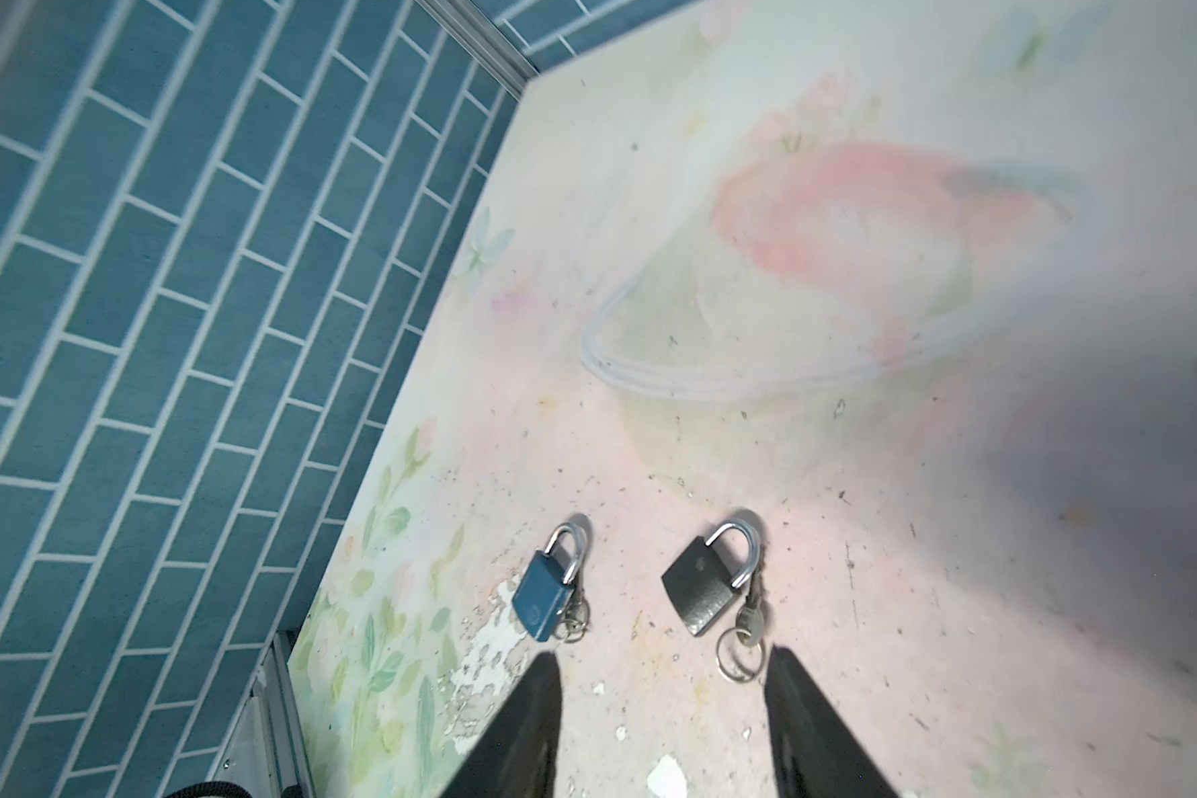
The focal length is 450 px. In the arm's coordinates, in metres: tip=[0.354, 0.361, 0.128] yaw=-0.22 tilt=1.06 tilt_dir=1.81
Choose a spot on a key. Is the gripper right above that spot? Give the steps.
Key: pixel (750, 620)
Going straight down, the gripper lands at: (837, 656)
Offset right in the picture ≈ -0.034 m
Offset up in the picture ≈ 0.012 m
Picture right, in the arm's axes = (cos(yaw), sin(yaw)) = (cos(-0.22), sin(-0.22)) = (0.976, -0.218)
Picture up, in the arm's axes = (-sin(yaw), cos(yaw)) = (0.218, 0.976)
Move = offset right × picture right + offset up × picture up = -0.034 × (0.976, -0.218) + 0.012 × (0.218, 0.976) = (-0.031, 0.019) m
New position = tip + move = (0.354, 0.361) + (-0.031, 0.019) = (0.323, 0.380) m
Length of the move = √((-0.031)² + 0.019²) = 0.036 m
Lined up (within 0.02 m)? 0.036 ≥ 0.02, so no
